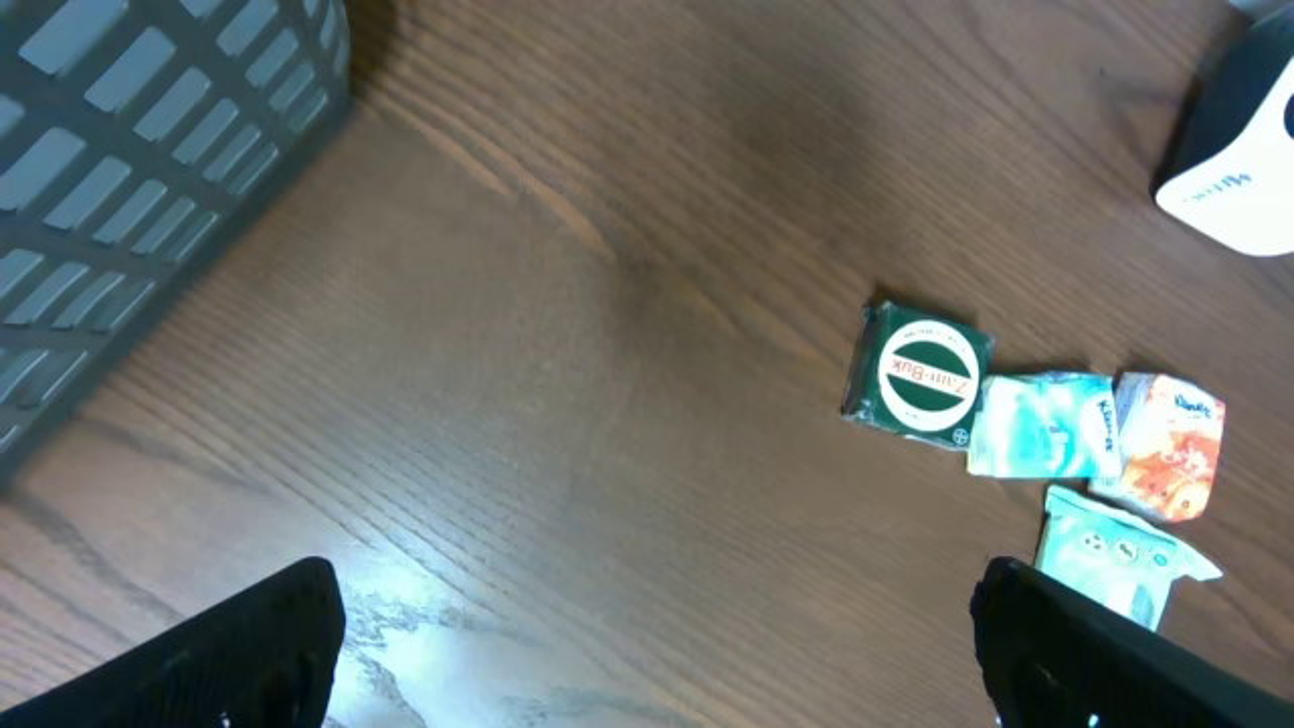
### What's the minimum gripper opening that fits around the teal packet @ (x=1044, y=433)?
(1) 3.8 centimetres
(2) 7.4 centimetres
2

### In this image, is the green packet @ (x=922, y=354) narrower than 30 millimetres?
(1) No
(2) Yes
1

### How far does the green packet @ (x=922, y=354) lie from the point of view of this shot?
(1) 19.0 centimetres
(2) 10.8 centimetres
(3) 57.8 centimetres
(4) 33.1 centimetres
4

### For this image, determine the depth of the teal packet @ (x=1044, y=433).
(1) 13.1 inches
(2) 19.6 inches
1

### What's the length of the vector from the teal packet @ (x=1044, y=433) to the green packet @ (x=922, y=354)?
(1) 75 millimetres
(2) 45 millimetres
1

